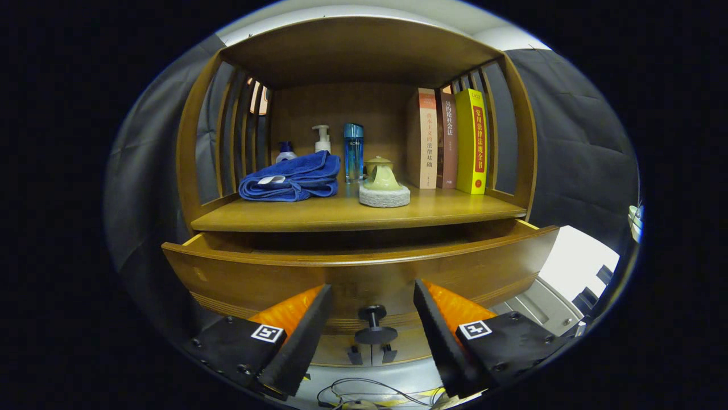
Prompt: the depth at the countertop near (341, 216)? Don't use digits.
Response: twenty-two centimetres

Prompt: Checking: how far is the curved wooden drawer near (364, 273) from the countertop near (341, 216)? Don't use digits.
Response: eleven centimetres

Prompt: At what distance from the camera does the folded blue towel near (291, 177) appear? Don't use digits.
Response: thirty centimetres

